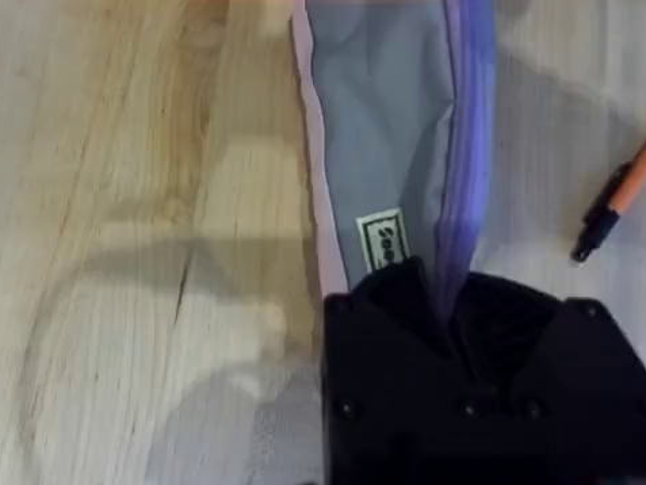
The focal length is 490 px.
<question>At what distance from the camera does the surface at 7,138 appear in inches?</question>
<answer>~10.2 inches</answer>
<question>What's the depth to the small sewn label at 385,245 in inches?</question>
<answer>~8.5 inches</answer>
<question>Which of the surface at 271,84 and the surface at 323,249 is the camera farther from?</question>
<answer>the surface at 271,84</answer>
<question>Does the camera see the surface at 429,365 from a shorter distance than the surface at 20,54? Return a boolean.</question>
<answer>true</answer>
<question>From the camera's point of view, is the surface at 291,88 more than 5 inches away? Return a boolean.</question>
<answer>true</answer>
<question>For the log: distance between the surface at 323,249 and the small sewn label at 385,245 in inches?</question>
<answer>~1.4 inches</answer>
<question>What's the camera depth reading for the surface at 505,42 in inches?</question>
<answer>~11.9 inches</answer>
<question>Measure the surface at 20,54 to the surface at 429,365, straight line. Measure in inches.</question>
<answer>~10.9 inches</answer>
